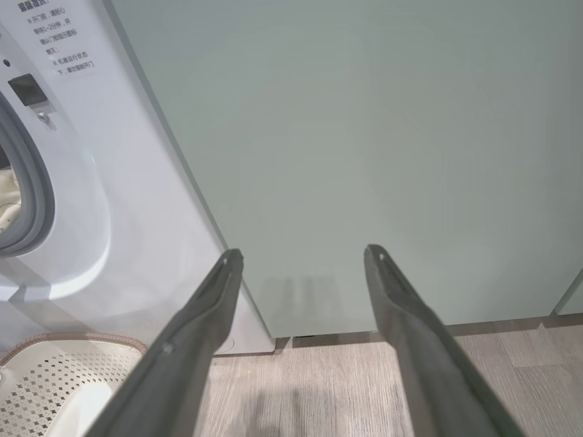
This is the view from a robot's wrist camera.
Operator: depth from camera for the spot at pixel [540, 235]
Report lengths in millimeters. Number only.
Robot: 299
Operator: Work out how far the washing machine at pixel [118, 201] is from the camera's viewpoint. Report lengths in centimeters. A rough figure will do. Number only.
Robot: 29
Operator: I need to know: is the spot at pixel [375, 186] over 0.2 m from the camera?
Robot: yes
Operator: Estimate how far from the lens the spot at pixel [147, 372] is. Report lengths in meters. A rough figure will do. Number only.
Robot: 0.06
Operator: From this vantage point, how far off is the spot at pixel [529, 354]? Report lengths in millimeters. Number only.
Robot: 448
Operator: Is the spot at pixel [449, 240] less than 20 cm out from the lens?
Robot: no
